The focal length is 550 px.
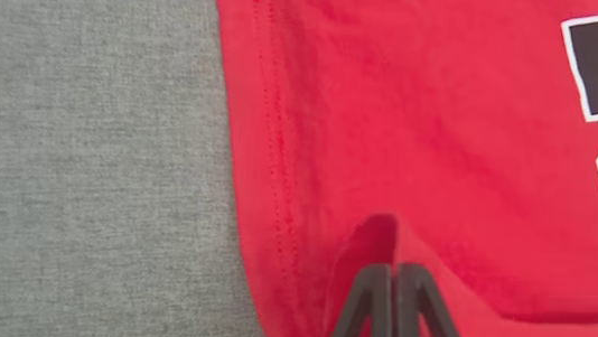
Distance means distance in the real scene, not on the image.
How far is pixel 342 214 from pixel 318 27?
0.206ft

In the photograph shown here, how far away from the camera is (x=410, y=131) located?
0.187m

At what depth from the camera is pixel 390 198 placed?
0.178m

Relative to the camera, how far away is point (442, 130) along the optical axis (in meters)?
0.188

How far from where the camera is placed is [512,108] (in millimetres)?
196

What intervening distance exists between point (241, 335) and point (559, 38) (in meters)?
0.163

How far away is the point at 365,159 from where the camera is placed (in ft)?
0.594

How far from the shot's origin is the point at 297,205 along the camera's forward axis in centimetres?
17.6

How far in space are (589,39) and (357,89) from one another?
102mm

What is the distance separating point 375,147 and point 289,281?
52mm

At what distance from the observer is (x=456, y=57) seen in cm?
19.8

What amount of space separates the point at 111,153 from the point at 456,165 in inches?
4.28

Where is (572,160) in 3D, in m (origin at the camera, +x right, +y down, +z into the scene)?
(0.102, -0.004, 0.192)

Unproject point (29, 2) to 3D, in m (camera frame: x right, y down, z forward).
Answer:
(-0.079, -0.049, 0.187)

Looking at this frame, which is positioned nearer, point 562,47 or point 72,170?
point 72,170

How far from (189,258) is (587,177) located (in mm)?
142

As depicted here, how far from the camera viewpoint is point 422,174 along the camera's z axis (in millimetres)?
184

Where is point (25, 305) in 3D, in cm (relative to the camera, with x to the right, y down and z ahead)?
(-7.3, 3.7, 16.0)

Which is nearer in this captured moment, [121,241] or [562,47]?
[121,241]

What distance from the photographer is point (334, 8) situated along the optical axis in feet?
0.628
